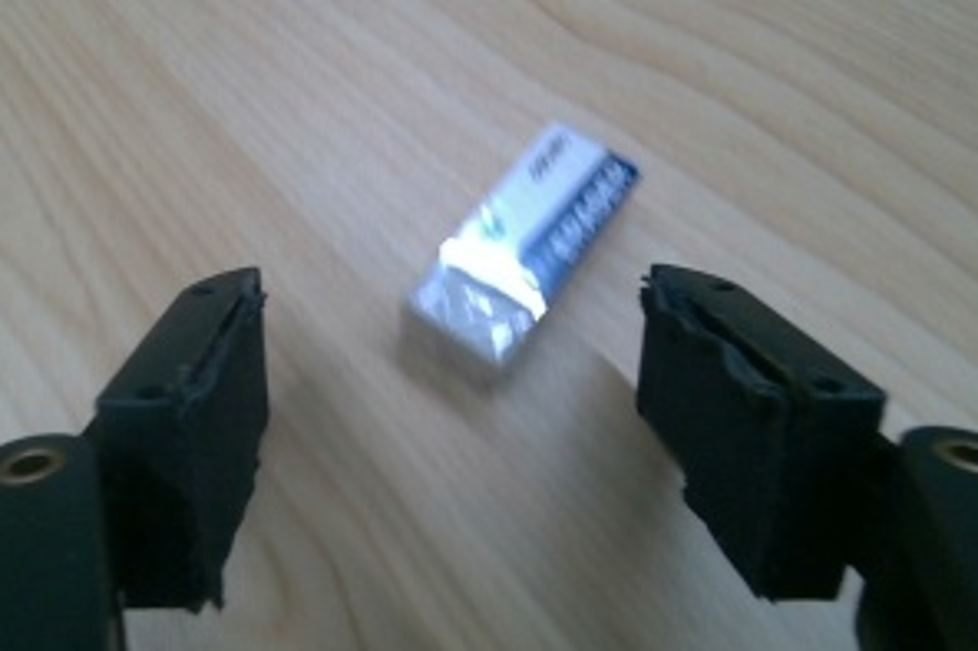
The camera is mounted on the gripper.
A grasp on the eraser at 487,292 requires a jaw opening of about 1.8 cm.
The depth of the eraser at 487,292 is 10.4 cm.
